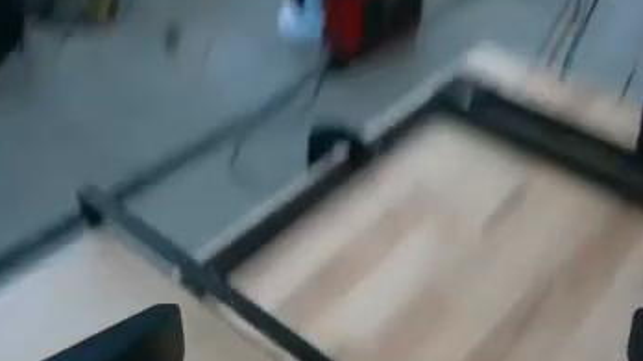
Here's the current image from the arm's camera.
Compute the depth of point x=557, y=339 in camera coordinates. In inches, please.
Around 19.2 in
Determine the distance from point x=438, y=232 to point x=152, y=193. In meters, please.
Around 1.457 m
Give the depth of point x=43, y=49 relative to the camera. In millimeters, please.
Around 2579 mm
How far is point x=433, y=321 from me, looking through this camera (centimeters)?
Around 50.5 cm
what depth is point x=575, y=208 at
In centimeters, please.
Around 60.8 cm
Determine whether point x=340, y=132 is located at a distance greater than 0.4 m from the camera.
Yes
